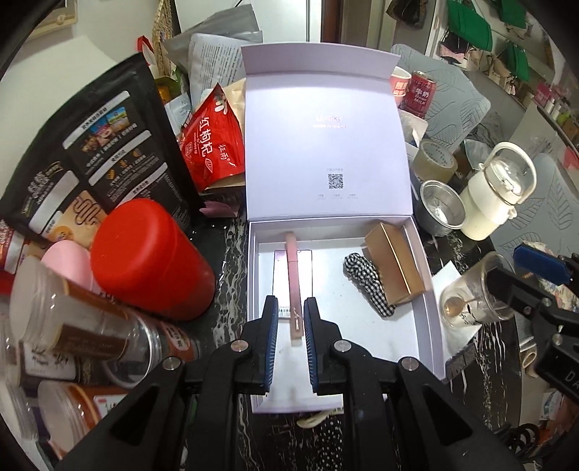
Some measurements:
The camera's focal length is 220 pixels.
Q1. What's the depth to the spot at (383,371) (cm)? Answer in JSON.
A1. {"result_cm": 6}

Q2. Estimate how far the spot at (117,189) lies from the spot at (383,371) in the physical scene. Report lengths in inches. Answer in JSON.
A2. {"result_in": 11}

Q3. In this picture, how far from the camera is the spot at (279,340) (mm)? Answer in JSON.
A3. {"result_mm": 255}

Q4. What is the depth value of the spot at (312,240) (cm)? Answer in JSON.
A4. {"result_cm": 31}

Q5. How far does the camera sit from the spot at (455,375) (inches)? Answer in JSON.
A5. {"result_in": 8}

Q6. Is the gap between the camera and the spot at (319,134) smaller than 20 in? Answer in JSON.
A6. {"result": true}

